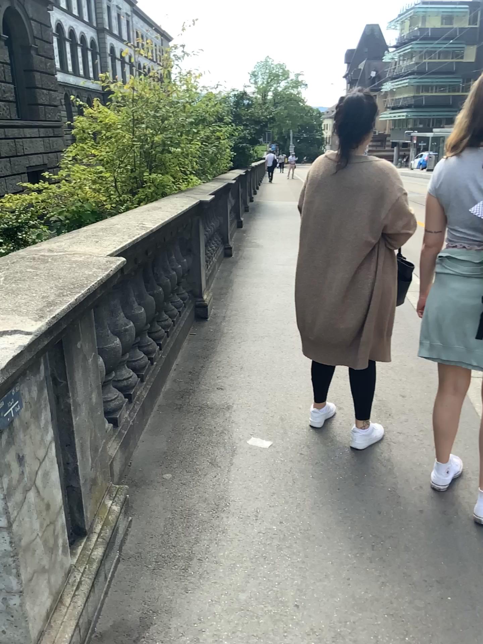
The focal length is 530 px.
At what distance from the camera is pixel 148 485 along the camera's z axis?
2365 mm

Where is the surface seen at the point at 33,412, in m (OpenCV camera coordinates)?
(-0.54, 0.25, 1.39)

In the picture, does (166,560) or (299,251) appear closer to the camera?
(166,560)

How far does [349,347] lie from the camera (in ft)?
8.44

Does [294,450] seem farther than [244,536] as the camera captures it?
Yes

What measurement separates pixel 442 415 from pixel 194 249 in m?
2.97

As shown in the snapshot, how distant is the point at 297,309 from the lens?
259 centimetres

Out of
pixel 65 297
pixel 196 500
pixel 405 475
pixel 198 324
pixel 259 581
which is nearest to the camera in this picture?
pixel 65 297

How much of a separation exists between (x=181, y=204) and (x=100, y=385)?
1923 millimetres

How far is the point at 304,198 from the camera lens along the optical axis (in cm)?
252

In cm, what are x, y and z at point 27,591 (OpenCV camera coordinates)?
(-54, 71, 137)

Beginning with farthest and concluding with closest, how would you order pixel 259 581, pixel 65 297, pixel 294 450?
1. pixel 294 450
2. pixel 259 581
3. pixel 65 297

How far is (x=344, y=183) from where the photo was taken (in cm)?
235

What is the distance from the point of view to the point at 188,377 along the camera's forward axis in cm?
350

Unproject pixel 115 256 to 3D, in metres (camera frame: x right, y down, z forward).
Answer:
(-0.44, -0.21, 1.89)

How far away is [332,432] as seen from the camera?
9.22 feet

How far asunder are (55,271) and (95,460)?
30.6 inches

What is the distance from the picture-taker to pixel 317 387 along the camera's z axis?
107 inches

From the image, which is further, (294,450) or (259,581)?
(294,450)

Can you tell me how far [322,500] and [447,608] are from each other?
0.65 metres

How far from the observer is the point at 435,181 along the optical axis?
201cm

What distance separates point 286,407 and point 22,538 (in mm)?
1942

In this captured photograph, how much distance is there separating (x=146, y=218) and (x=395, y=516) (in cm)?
191
